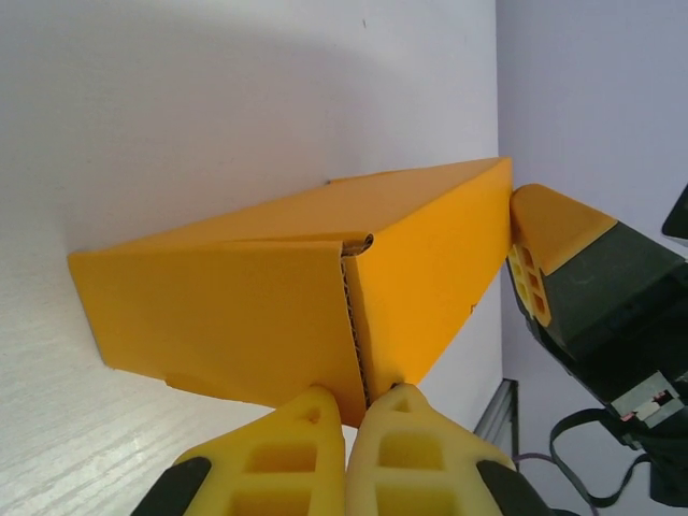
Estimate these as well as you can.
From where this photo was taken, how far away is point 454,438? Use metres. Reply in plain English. Looking through the camera, point 454,438 is about 0.074 m away.
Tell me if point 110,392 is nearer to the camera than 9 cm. No.
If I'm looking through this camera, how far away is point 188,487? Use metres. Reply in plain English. From the viewpoint of this photo, point 188,487 is 0.061 m away.
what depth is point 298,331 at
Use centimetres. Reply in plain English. Point 298,331 appears at a camera distance of 9.8 cm.
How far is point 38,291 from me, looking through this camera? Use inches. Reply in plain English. Relative to the camera, point 38,291 sits at a depth of 4.8 in.
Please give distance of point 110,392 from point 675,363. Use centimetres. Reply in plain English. Point 110,392 and point 675,363 are 22.7 cm apart.
